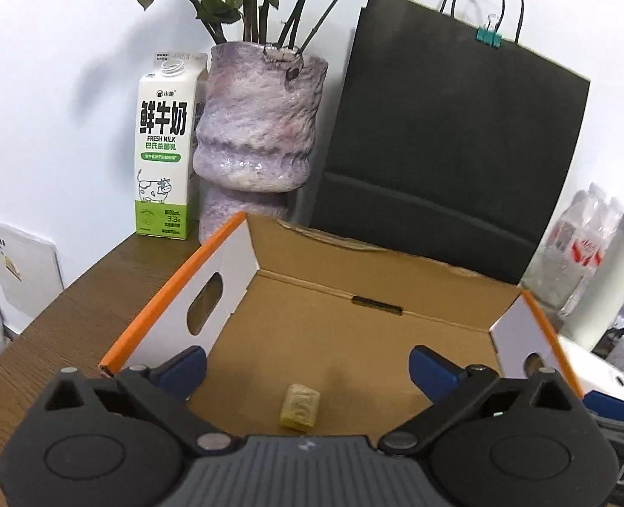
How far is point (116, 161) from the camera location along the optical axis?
45.0 cm

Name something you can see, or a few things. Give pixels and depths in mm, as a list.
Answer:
- small yellowish wrapped block (301, 406): 199 mm
- open cardboard box (333, 292): 341 mm
- milk carton (165, 154): 329 mm

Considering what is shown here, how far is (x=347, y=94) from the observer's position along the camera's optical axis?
0.27m

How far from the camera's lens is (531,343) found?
0.838 ft

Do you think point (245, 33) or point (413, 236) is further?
point (413, 236)

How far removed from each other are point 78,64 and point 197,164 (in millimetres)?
383

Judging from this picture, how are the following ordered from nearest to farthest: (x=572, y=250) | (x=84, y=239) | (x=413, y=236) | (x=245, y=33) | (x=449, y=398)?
(x=449, y=398) < (x=245, y=33) < (x=413, y=236) < (x=572, y=250) < (x=84, y=239)

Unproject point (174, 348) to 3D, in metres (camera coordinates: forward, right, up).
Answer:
(0.187, -0.090, -0.061)

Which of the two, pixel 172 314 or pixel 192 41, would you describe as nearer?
pixel 172 314

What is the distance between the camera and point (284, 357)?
0.26m

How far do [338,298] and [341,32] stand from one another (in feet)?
1.07

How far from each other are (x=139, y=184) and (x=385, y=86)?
29.7 cm

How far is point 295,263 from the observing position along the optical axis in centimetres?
33.0

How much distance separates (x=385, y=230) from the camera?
320 millimetres

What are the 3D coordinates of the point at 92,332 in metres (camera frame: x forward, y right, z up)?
(0.224, -0.192, -0.066)

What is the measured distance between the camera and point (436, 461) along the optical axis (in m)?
0.05

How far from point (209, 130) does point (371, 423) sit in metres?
0.30

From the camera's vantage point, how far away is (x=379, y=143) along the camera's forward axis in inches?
11.29
